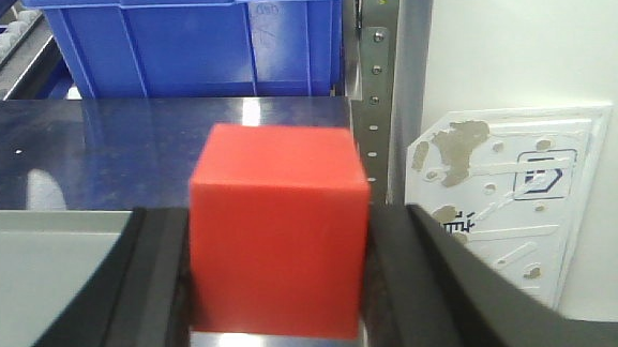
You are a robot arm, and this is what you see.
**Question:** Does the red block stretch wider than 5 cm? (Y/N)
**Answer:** N

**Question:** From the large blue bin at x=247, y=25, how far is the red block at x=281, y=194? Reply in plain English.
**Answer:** 47 cm or so.

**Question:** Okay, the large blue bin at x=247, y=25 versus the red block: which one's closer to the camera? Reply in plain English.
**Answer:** The red block is nearer the lens.

